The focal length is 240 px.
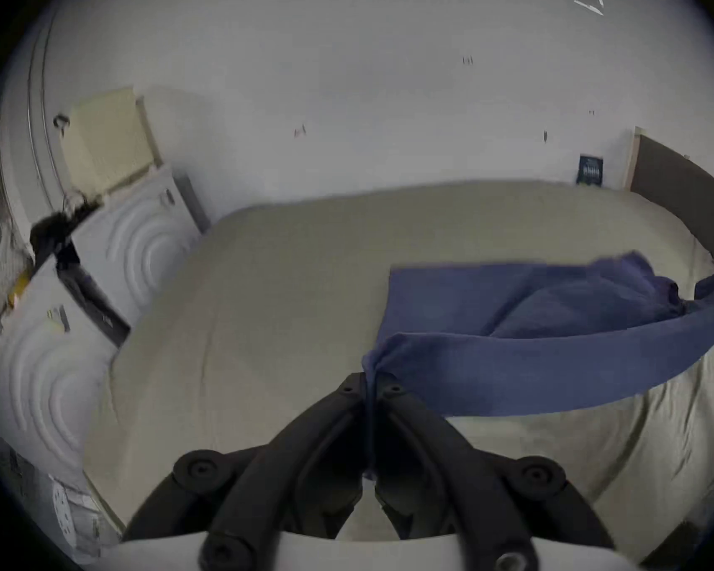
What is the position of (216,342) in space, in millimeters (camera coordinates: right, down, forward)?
(-263, 107, 388)

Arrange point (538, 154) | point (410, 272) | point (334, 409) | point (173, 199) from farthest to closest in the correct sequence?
1. point (173, 199)
2. point (538, 154)
3. point (410, 272)
4. point (334, 409)

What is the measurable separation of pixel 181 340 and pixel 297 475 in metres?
0.51

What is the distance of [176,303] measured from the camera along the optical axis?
50.8 cm

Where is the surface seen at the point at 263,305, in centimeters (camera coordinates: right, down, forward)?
(-18.1, 3.9, 43.9)

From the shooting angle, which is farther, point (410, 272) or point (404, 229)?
point (404, 229)

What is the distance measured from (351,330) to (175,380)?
0.35 metres

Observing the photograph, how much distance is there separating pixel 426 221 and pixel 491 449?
19.71 inches

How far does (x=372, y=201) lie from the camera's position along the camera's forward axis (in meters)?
0.71

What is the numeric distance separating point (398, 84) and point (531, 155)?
59.3 centimetres

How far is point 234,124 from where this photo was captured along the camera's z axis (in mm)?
721

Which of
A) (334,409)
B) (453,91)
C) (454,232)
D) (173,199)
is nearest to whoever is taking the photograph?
(334,409)

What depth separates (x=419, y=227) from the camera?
543mm

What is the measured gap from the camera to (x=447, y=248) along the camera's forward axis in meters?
0.46

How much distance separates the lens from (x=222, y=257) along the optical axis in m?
0.62

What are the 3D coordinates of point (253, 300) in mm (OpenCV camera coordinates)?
(-210, 32, 454)

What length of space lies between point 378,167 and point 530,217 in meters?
0.56

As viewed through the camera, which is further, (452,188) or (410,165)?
(410,165)

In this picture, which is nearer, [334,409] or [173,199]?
[334,409]

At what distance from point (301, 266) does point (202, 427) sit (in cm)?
37.0

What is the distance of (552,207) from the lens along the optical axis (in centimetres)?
52.1

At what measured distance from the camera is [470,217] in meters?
0.54

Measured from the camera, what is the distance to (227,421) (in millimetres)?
276
